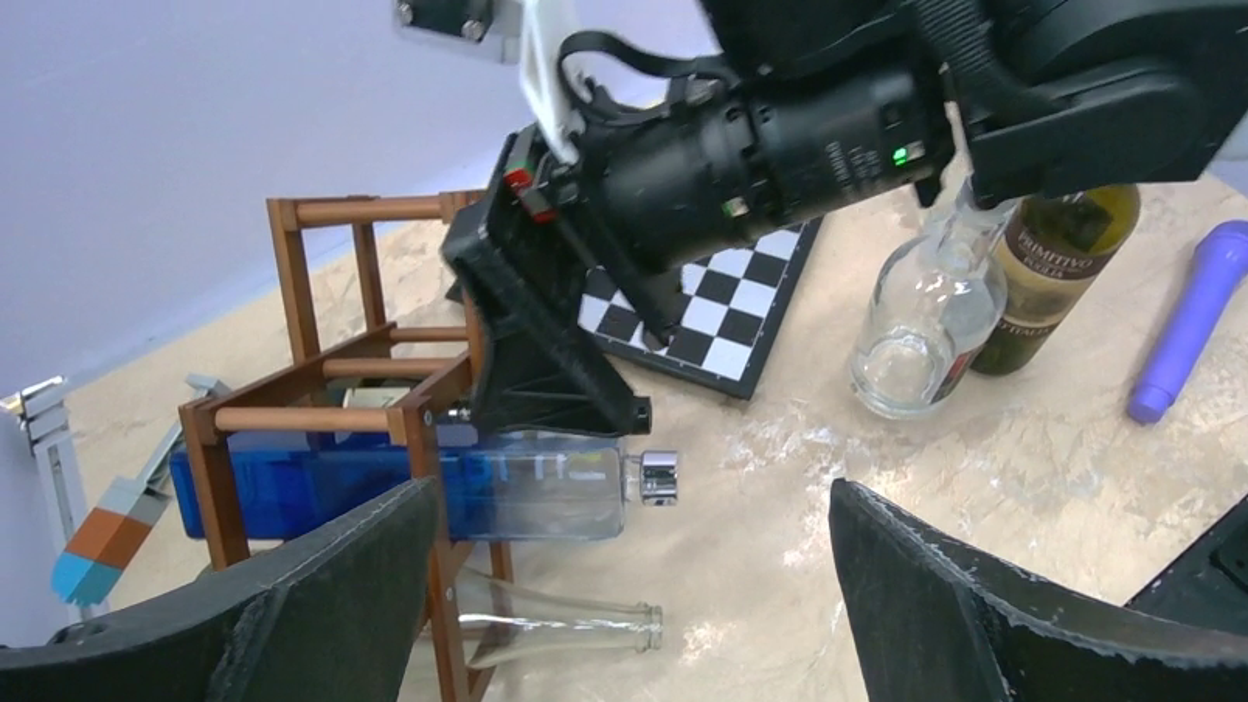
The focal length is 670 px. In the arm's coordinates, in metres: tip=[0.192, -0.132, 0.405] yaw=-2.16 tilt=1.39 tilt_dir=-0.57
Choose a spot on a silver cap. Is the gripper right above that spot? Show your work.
Silver cap: pixel (655, 458)
Where the gripper would land: (691, 691)
Offset right in the picture ≈ -0.015 m
Offset up in the picture ≈ 0.113 m
Picture right, in the arm's axes = (cos(yaw), sin(yaw)) = (cos(-2.16), sin(-2.16)) = (-0.556, -0.831)
Picture up, in the arm's axes = (-sin(yaw), cos(yaw)) = (0.831, -0.556)
Move = offset right × picture right + offset up × picture up = -0.015 × (-0.556, -0.831) + 0.113 × (0.831, -0.556) = (0.102, -0.050) m
New position = tip + move = (0.192, -0.132) + (0.102, -0.050) = (0.294, -0.182) m
Distance to move = √(0.102² + (-0.050)²) = 0.114 m
Lined up (within 0.02 m)? 0.114 ≥ 0.02, so no
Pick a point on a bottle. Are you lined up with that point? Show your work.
Bottle: pixel (939, 294)
Where the gripper would land: (691, 691)
Offset right in the picture ≈ 0.183 m
Offset up in the picture ≈ 0.238 m
Picture right, in the arm's axes = (cos(yaw), sin(yaw)) = (cos(-2.16), sin(-2.16)) = (-0.556, -0.831)
Picture up, in the arm's axes = (-sin(yaw), cos(yaw)) = (0.831, -0.556)
Move = offset right × picture right + offset up × picture up = 0.183 × (-0.556, -0.831) + 0.238 × (0.831, -0.556) = (0.096, -0.284) m
New position = tip + move = (0.192, -0.132) + (0.096, -0.284) = (0.288, -0.416) m
Distance to move = √(0.096² + (-0.284)²) = 0.300 m
Lined up (within 0.02 m)? 0.300 ≥ 0.02, so no
